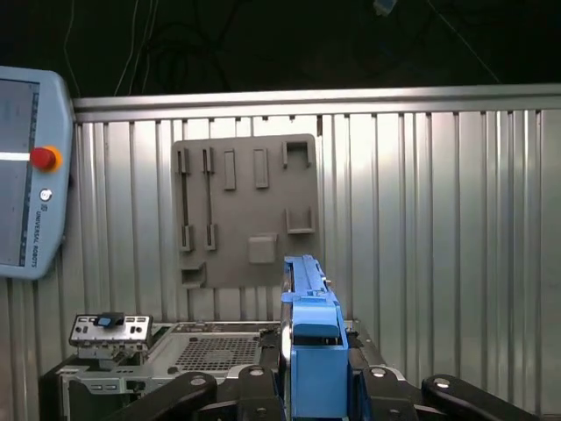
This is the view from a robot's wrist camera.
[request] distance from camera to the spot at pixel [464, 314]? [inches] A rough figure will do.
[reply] 20 in
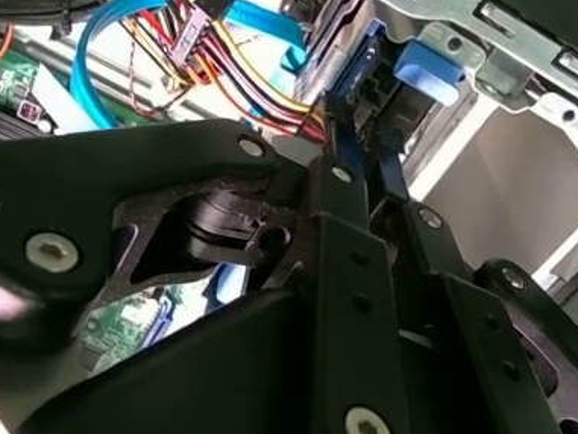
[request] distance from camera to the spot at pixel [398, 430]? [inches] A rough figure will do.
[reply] 3 in
